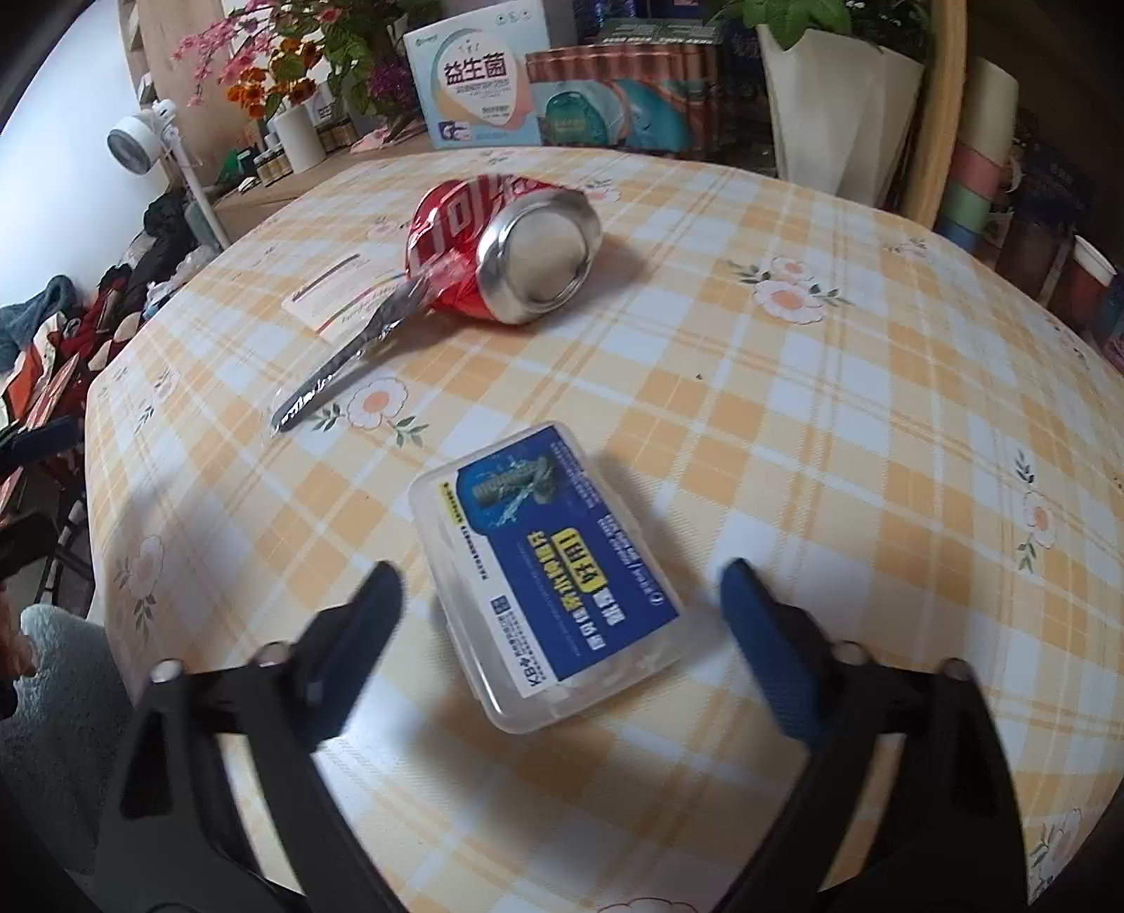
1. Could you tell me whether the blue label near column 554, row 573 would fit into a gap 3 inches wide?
Yes.
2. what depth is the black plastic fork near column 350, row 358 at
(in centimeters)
18.9 centimeters.
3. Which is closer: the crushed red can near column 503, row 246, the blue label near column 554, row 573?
The blue label.
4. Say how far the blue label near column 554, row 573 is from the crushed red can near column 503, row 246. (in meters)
0.130 meters.
